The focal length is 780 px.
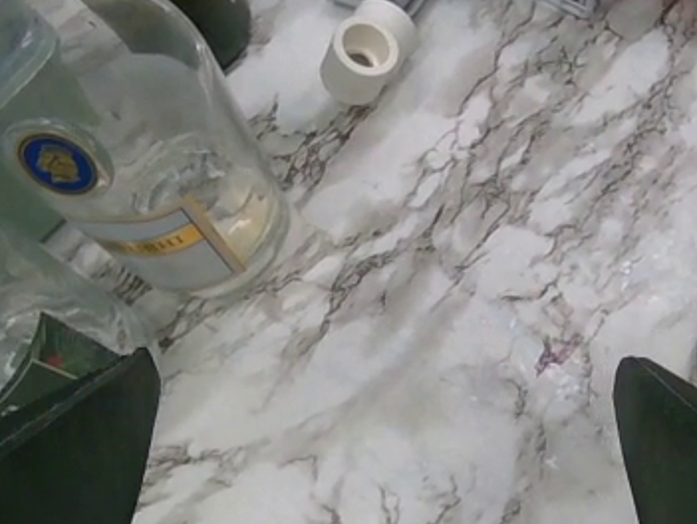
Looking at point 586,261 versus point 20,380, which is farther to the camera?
point 586,261

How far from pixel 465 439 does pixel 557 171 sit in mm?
146

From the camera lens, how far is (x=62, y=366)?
307 millimetres

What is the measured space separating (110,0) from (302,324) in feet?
0.58

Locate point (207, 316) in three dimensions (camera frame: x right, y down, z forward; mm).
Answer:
(-71, 28, 404)

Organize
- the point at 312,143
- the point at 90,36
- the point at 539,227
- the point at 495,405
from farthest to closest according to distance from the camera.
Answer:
the point at 312,143
the point at 539,227
the point at 495,405
the point at 90,36

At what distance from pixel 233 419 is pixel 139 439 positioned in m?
0.24

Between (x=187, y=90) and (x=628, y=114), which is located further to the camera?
(x=628, y=114)

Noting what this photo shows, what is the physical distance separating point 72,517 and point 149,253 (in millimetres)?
233

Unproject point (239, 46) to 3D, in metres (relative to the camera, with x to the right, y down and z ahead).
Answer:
(-0.062, -0.123, 0.455)

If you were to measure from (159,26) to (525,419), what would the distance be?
0.23m

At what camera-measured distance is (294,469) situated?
14.37 inches

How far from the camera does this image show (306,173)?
425mm

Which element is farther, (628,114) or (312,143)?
(312,143)

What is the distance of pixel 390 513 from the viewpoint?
1.144 feet

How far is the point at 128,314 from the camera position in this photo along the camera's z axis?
0.40 meters

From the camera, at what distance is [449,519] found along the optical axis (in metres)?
0.34

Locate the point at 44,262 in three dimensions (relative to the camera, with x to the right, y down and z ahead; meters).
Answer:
(-0.116, 0.001, 0.311)

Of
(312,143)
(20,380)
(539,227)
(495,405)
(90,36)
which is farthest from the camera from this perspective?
(312,143)

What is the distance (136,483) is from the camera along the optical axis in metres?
0.14

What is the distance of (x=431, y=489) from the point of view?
0.35 meters

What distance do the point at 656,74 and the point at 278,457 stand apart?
0.28 m

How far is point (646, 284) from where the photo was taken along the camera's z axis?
1.199 feet
